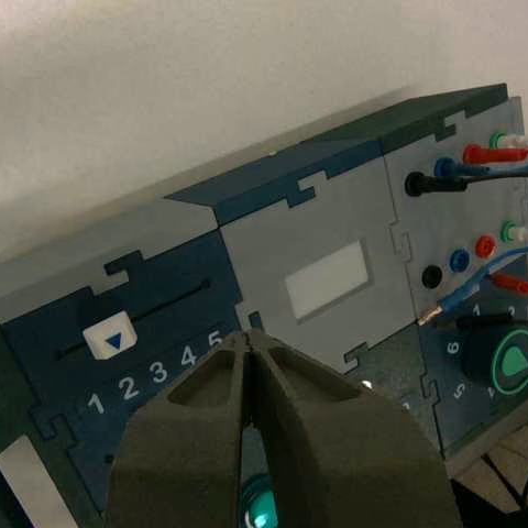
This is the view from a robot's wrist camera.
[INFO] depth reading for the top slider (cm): 19.9
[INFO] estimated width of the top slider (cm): 2.0
